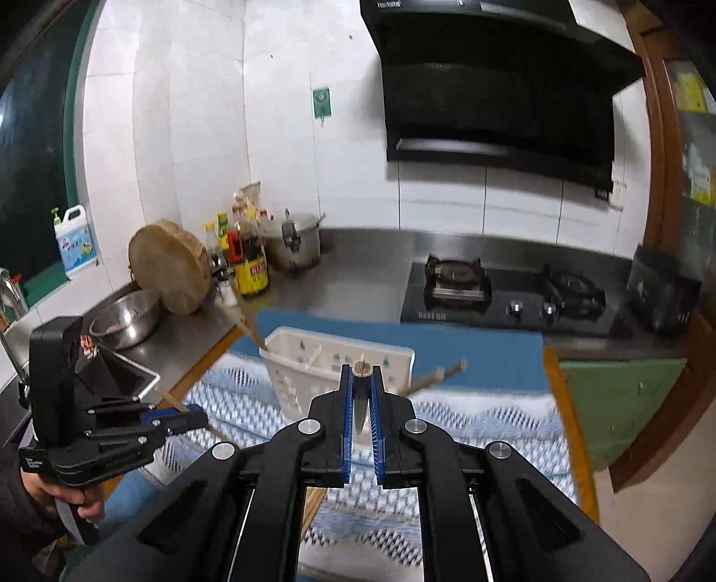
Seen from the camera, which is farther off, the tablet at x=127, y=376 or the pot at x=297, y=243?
I'd go with the pot.

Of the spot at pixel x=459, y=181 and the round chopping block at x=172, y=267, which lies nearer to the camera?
The round chopping block at x=172, y=267 is the nearer one.

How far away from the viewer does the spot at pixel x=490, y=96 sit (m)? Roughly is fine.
Depth: 0.64 m.

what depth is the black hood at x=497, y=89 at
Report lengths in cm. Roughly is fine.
Estimated at 61 cm.

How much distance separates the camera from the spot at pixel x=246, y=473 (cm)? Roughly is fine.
6 cm.

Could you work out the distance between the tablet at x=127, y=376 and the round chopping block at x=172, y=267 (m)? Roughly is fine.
Around 0.35 m.

